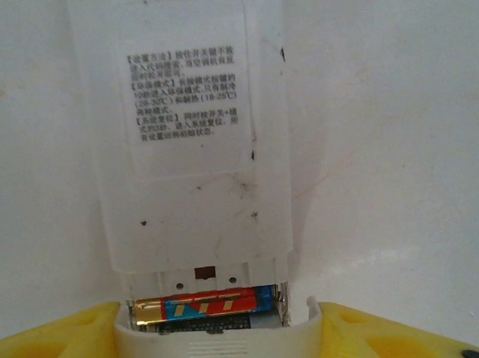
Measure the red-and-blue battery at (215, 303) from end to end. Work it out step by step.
Actual size ≈ 3.9 cm
Edges: (135, 312), (273, 297)
Apparent size = √((273 − 135)² + (312 − 297)²) = 139 px
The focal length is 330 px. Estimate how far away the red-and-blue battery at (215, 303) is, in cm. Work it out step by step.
Distance = focal length × actual size ÷ apparent size = 330 × 3.9 ÷ 139 = 9.3 cm
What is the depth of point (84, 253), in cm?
10.6
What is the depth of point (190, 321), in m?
0.09
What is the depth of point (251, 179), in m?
0.09
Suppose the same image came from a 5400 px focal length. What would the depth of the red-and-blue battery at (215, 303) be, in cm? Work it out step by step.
Distance = focal length × actual size ÷ apparent size = 5400 × 3.9 ÷ 139 = 151.5 cm
